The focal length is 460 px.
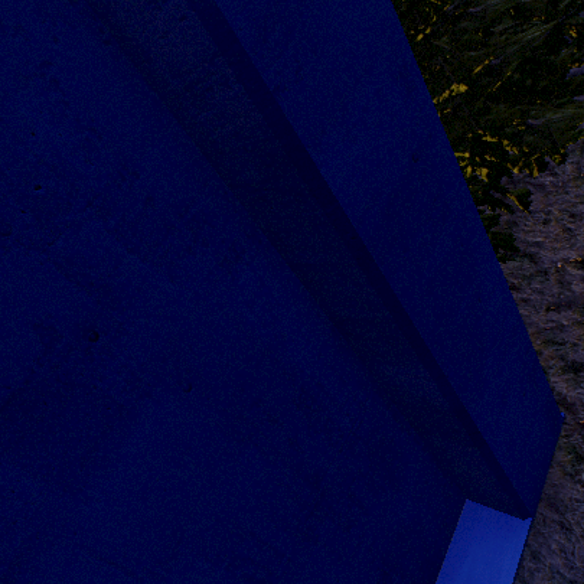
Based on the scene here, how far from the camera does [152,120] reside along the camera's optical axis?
186cm

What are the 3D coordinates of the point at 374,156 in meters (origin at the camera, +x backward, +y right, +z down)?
(-2.07, 0.35, -0.59)

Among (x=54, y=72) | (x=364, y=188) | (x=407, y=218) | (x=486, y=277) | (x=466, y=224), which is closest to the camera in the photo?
(x=54, y=72)

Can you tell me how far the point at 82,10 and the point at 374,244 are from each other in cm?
144

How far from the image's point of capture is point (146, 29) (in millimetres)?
1631

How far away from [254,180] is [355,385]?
4.81 ft

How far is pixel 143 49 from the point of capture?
171 cm

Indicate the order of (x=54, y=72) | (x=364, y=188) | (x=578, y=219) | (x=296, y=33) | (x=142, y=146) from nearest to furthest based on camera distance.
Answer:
(x=54, y=72) < (x=296, y=33) < (x=142, y=146) < (x=364, y=188) < (x=578, y=219)

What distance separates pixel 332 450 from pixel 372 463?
1.47 ft

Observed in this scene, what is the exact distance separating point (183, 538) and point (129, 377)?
813mm

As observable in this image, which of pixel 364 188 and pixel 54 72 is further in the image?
pixel 364 188

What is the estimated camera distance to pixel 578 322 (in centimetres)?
466

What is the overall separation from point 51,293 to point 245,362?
96 cm

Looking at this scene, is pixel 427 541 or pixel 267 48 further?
pixel 427 541

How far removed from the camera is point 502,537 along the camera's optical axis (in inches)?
145

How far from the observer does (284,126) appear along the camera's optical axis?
172 centimetres

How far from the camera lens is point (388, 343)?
2536mm

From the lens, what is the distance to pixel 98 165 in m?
1.71

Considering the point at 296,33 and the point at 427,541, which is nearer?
the point at 296,33

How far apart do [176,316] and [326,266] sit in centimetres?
75

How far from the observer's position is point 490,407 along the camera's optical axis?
3.04 meters

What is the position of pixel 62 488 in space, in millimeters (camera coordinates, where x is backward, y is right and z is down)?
(-1639, -855, 731)

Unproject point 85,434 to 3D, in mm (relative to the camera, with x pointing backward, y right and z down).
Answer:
(-1695, -790, 546)
